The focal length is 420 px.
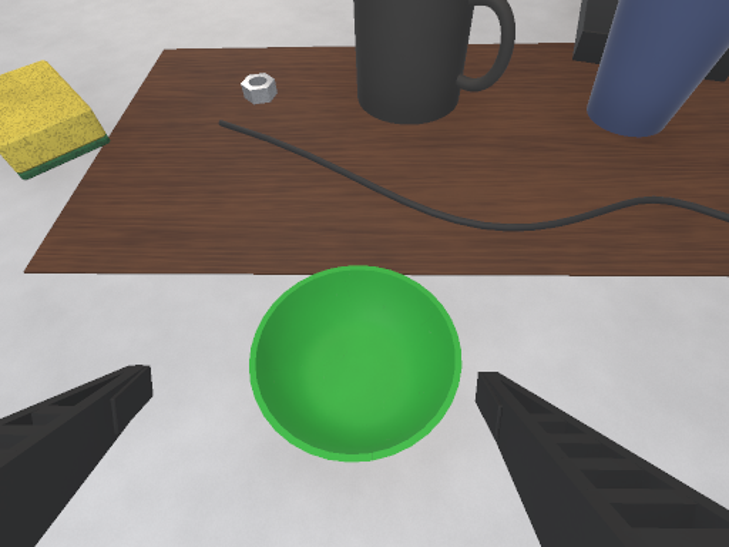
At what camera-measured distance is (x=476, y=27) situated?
1.476ft

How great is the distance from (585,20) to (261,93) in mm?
308

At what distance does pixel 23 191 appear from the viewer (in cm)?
31.3

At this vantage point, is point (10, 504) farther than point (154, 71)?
No

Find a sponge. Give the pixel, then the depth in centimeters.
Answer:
(44,121), 30.8 centimeters

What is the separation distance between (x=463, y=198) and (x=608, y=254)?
0.098 meters

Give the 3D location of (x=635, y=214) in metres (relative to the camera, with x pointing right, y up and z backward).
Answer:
(0.182, 0.040, -0.281)

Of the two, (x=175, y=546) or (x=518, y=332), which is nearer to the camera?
(x=175, y=546)

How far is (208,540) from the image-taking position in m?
0.178

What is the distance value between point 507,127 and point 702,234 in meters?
0.156

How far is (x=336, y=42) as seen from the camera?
43.9 centimetres

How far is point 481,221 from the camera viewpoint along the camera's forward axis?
0.275 meters

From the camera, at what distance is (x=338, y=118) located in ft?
1.165

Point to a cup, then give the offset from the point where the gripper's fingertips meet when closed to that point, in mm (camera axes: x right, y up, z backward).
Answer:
(655,61), offset (209, 173, -164)

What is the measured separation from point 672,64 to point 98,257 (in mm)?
399

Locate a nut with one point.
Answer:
(261, 91)

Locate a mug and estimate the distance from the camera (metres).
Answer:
[420,56], 0.302 metres

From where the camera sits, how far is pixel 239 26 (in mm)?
467

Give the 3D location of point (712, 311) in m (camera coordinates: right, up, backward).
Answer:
(0.198, -0.021, -0.237)

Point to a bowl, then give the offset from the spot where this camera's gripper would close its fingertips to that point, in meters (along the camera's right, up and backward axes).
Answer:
(355, 363), offset (0.009, -0.017, -0.103)

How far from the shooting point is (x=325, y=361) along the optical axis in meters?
0.221

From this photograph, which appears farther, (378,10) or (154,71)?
(154,71)
